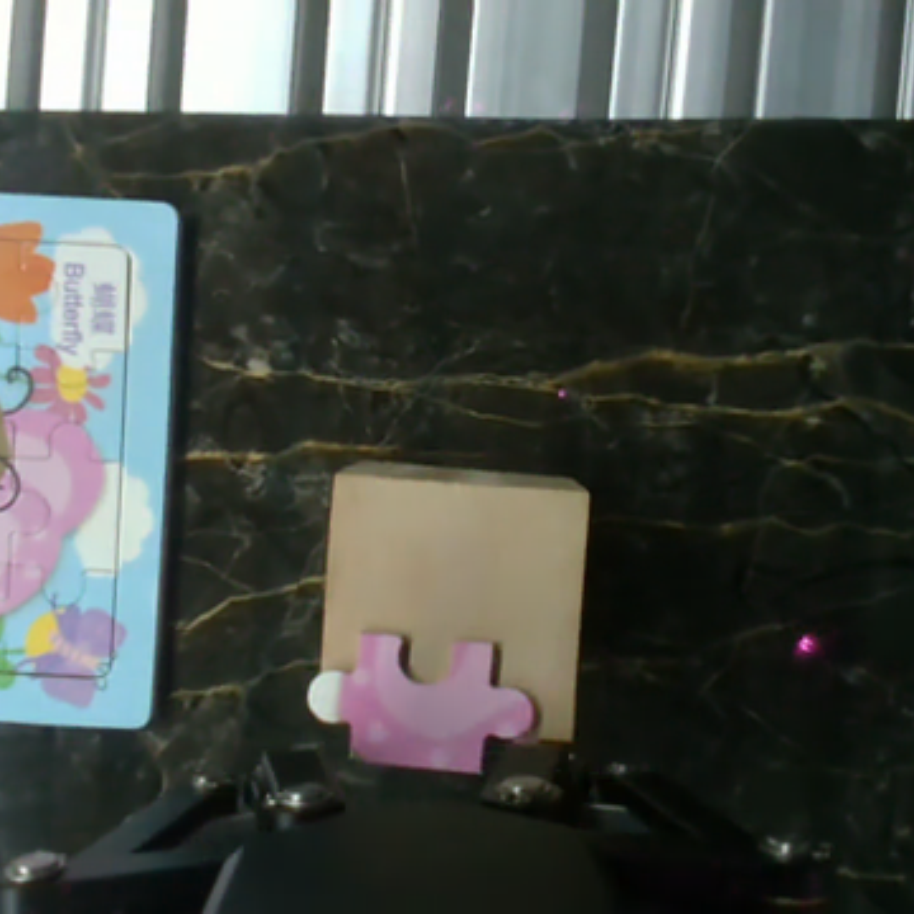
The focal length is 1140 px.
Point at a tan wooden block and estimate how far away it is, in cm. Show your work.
Pixel: (458, 542)
Edges: (327, 590), (580, 611)
Apparent size = √((580 - 327)² + (611 - 590)²) = 254 px
True size ≈ 5.8 cm
Distance from the camera = focal length × true size / apparent size = 1140 × 5.8 / 254 = 26.0 cm
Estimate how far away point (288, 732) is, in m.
0.327
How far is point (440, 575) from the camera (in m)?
0.263
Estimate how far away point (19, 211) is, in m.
0.321
